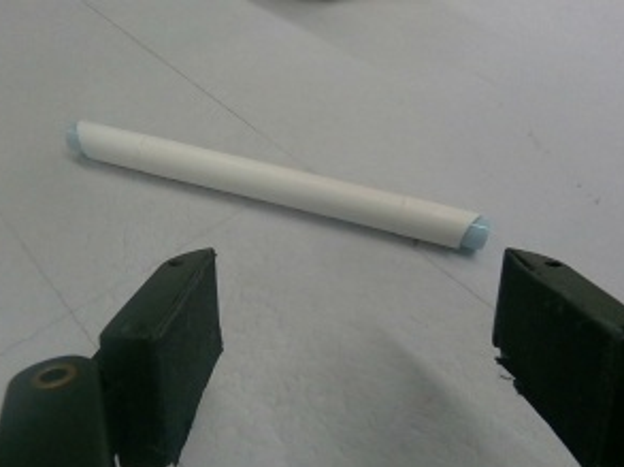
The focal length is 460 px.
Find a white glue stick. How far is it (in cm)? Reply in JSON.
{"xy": [412, 218], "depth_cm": 14.8}
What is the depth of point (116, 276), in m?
0.139
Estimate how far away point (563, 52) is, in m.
0.242
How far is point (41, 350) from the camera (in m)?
0.123
